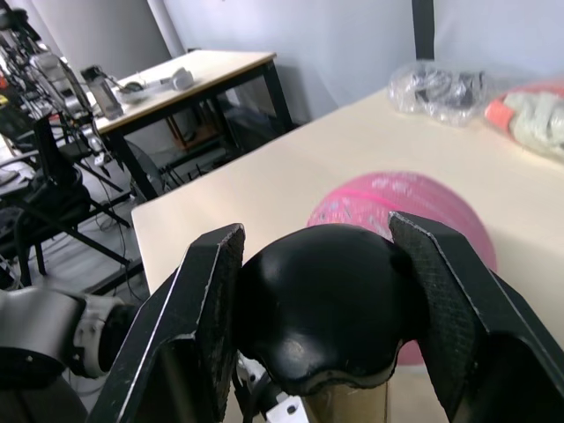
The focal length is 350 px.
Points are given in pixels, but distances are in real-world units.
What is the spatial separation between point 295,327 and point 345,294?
0.039ft

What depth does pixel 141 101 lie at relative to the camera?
4.951 feet

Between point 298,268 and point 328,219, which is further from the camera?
point 328,219

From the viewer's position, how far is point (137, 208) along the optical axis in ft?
2.608

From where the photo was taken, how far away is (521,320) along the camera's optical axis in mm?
58

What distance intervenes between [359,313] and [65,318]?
318 millimetres

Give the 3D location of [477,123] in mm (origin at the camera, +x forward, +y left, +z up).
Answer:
(639, -363, 156)

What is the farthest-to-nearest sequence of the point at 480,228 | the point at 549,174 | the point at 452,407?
the point at 549,174 → the point at 480,228 → the point at 452,407

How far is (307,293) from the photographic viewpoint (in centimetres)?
7.1

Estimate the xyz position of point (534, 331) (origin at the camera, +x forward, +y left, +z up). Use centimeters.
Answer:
(5.7, -4.2, -2.1)

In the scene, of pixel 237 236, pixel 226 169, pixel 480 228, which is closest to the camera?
pixel 237 236

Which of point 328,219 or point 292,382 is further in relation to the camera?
point 328,219

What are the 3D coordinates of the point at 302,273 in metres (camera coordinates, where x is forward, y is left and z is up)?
(0.074, -0.004, -0.014)

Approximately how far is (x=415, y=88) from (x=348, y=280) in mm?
778

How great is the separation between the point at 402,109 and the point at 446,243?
0.769m

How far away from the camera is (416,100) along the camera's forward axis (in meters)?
0.744

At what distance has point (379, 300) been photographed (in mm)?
70

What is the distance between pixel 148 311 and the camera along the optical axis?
0.062 metres

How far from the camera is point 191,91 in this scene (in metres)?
1.449

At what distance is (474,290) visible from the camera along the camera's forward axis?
0.061m

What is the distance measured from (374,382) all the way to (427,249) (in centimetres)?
2.9

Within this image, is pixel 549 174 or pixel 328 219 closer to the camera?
pixel 328 219

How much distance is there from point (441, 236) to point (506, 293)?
0.017 metres
